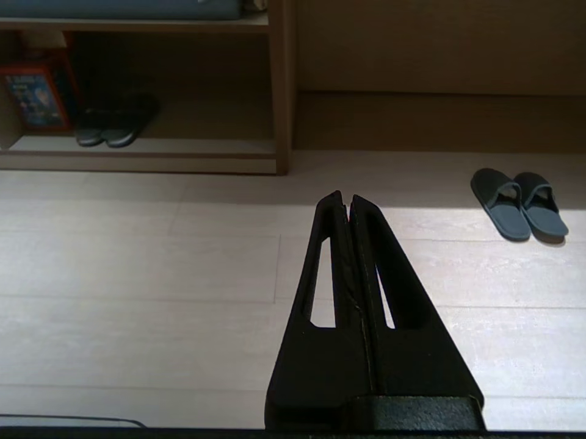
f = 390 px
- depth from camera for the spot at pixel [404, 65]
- 146 centimetres
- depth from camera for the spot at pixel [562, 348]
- 77 centimetres
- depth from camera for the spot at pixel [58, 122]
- 123 centimetres
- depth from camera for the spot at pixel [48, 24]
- 93 centimetres
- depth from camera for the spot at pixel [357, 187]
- 113 centimetres
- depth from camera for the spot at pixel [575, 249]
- 95 centimetres
